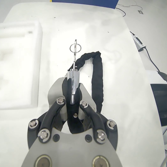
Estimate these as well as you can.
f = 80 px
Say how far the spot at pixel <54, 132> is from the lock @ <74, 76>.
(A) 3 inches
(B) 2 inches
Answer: (A) 3 inches
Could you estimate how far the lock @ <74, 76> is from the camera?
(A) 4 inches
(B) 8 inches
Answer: (A) 4 inches
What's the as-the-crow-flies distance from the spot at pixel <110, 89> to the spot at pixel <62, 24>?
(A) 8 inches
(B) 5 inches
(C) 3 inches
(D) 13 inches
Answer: (D) 13 inches
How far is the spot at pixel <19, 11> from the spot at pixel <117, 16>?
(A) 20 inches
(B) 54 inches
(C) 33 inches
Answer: (A) 20 inches
